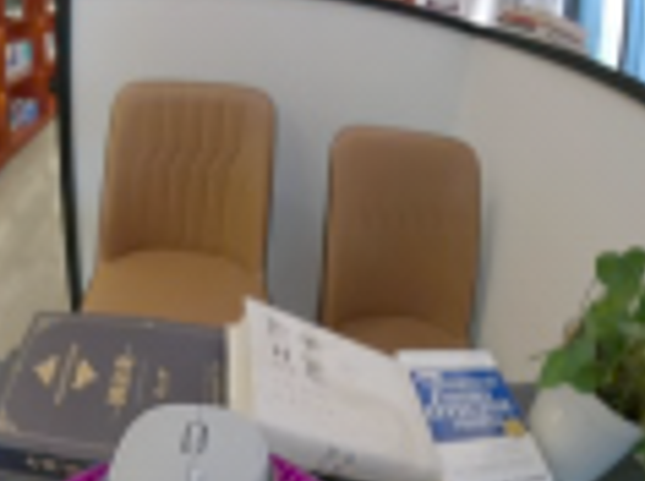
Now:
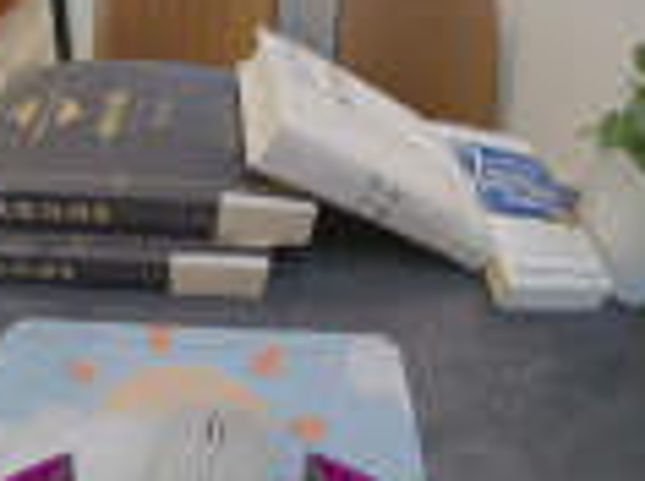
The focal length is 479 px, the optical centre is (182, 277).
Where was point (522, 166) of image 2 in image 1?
[479, 382]
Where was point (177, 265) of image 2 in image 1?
out of view
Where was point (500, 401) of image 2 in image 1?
out of view
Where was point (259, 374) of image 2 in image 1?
out of view
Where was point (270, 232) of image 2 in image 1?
out of view
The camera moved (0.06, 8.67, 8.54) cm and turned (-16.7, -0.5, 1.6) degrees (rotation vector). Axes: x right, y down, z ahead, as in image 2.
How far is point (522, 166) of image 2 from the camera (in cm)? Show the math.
Match in image 1: (479, 382)
Lens distortion: too large to triangulate
Depth ~ 37.9 cm
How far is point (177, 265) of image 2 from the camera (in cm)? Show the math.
Match in image 1: out of view, so can't triangulate
Depth ~ 29.5 cm
